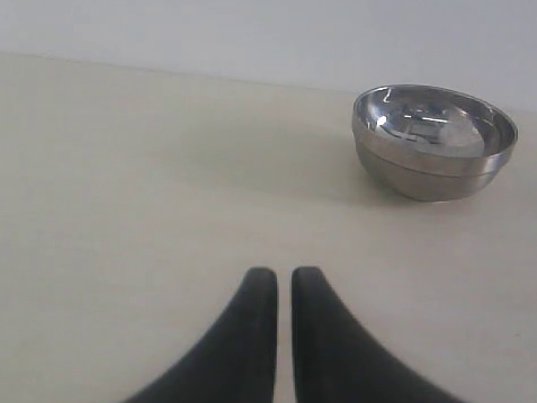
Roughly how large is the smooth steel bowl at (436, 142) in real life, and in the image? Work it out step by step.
Actual size ≈ 12.2 cm
Edges: (353, 133), (509, 155)
Size in pixels = sqrt((509 - 353)^2 + (155 - 133)^2) = 158 px
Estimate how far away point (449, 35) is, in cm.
62.4
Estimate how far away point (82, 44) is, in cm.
69.2
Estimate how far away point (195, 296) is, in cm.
37.0
